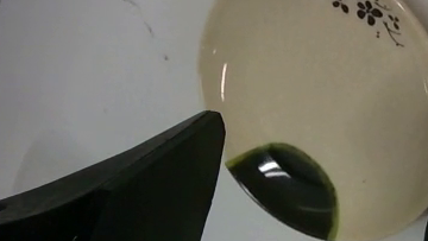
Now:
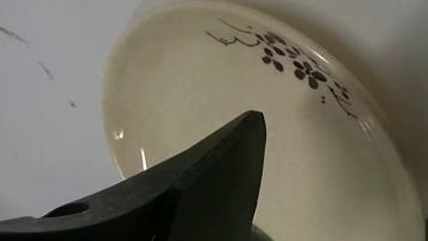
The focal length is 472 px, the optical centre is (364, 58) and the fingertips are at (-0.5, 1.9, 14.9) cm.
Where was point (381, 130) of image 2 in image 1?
[423, 55]
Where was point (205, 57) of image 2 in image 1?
[286, 5]
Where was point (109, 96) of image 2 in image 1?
[206, 38]
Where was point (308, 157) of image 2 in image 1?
[361, 87]
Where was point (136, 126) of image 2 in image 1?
[221, 66]
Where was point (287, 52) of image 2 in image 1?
out of view
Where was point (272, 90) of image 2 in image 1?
[337, 30]
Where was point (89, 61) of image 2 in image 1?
[188, 18]
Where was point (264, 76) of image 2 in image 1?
[332, 18]
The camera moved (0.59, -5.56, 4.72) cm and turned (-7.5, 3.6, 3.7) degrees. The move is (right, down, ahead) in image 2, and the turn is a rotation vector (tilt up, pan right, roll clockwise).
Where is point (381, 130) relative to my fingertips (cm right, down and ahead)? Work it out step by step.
Same point in image 1: (423, 55)
Lens distortion: small
Without the rotation = (423, 55) rotated by (7.5, -3.6, -3.7) degrees = (391, -10)
Shift in y = -10 - 130 = -140 px
Pixels from centre = -10 - 58 = -68 px
Depth = (focal length * move down - pixels from centre * move ahead) / shift = (472 * (-5.56) - (-68) * 4.72) / (-140) = (-2624.32 - (-320.96)) / (-140) = -2303.36 / (-140) = 16.5 cm
Right of the camera = (x - centre x) * depth / focal length = (381 - 364) * 16.5 / 472 = 0.6 cm
Down from the camera = (y - centre y) * depth / focal length = (130 - 58) * 16.5 / 472 = 2.5 cm
From the fingertips = (right, down, depth) - fingertips = (0.6, 2.5, 16.5) - (-0.5, 1.9, 14.9) = (1.1, 0.6, 1.6) cm
Is that point where the fingertips would close? maybe
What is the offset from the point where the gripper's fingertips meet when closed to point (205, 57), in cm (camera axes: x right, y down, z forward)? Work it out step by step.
Same point in image 1: (286, 5)
Lens distortion: small
Without the rotation = (286, 5) rotated by (7.5, -3.6, -3.7) degrees = (248, -54)
Shift in y = -54 - 57 = -111 px
Pixels from centre = -54 - 58 = -112 px
Depth = (focal length * move down - pixels from centre * move ahead) / shift = (472 * (-5.56) - (-112) * 4.72) / (-111) = (-2624.32 - (-528.64)) / (-111) = -2095.68 / (-111) = 18.9 cm
Right of the camera = (x - centre x) * depth / focal length = (205 - 364) * 18.9 / 472 = -6.4 cm
Down from the camera = (y - centre y) * depth / focal length = (57 - 58) * 18.9 / 472 = 0.0 cm
From the fingertips = (right, down, depth) - fingertips = (-6.4, 0.0, 18.9) - (-0.5, 1.9, 14.9) = (-5.9, -1.9, 4.0) cm
Is that point where the fingertips would close? no
